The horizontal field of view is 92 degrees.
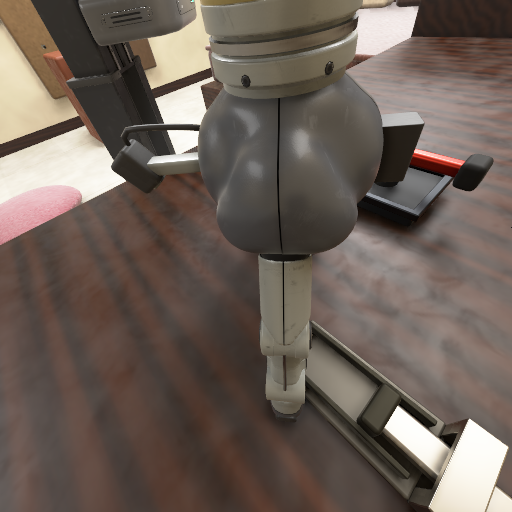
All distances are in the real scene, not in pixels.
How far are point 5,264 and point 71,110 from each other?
151.80 inches

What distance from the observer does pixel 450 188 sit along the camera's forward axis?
13.13 inches

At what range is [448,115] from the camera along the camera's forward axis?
0.469 m

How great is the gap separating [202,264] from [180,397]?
0.143m

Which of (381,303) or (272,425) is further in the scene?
(381,303)

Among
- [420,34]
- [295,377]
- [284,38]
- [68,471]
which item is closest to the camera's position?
[284,38]

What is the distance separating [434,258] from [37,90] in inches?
164.08

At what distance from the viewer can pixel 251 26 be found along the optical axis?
3.06 inches

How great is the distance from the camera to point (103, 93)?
0.648 m

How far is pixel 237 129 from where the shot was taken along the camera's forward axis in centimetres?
10.5

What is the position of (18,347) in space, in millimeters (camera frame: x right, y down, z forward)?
(-248, 96, 256)

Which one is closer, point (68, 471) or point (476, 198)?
point (68, 471)

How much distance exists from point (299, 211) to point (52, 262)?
1.246 ft

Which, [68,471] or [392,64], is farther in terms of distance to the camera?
[392,64]

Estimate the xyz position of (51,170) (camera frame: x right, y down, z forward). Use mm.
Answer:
(-2058, -861, 2469)

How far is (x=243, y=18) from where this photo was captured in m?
0.077

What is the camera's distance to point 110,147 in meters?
0.759

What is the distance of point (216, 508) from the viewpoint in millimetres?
160

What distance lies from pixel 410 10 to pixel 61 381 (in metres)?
3.820

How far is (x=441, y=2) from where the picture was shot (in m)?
0.795

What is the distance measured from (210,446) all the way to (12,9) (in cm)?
407.9

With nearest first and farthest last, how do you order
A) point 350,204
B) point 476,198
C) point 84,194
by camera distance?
point 350,204
point 476,198
point 84,194

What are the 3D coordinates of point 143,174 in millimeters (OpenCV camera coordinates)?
(-66, -48, 145)
